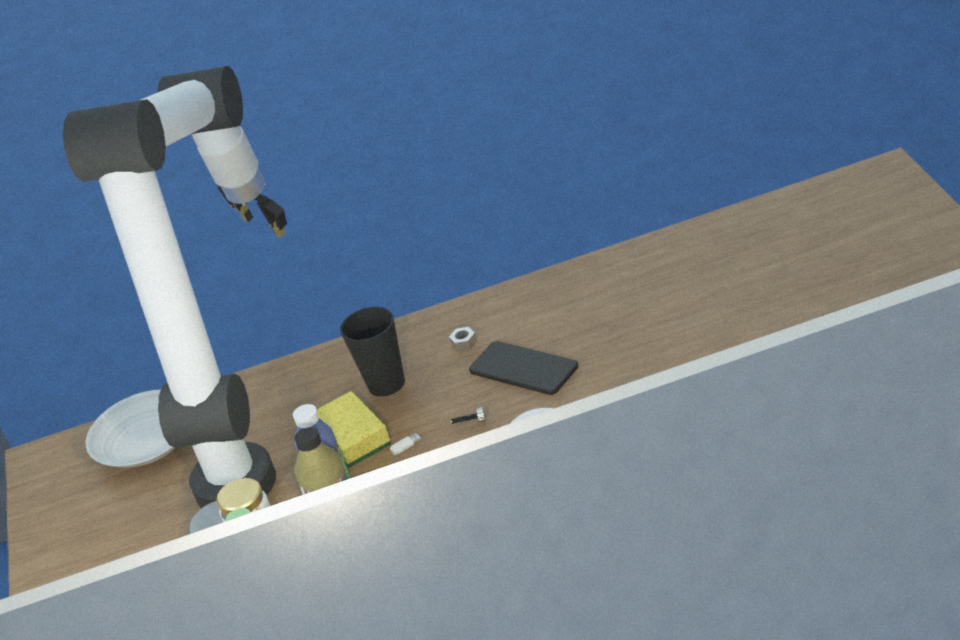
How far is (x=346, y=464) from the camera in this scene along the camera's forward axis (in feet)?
7.20

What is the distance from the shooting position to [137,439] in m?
2.34

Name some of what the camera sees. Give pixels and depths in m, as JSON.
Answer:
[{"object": "bolt", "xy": [471, 416], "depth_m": 2.204}, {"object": "USB stick", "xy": [404, 444], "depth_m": 2.193}]

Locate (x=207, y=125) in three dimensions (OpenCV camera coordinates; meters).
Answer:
(-0.372, -0.266, 2.267)

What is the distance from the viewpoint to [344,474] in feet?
6.70

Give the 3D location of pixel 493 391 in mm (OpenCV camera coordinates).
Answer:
(18, 97, 2255)

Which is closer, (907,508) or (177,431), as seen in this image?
(907,508)

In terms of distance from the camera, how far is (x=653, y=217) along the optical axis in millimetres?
3823

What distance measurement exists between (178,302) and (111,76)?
126.55 inches

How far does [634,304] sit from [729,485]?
64.3 cm

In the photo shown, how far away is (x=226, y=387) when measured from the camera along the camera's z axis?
2093mm

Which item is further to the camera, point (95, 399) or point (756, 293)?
point (95, 399)

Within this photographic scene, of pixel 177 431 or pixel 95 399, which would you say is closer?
pixel 177 431

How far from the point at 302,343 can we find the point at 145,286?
1.72m

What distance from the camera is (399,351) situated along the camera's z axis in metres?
2.28

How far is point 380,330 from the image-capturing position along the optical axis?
2.30 meters

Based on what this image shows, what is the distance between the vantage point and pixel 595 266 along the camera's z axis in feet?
7.99

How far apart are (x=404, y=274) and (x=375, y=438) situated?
1.69 m
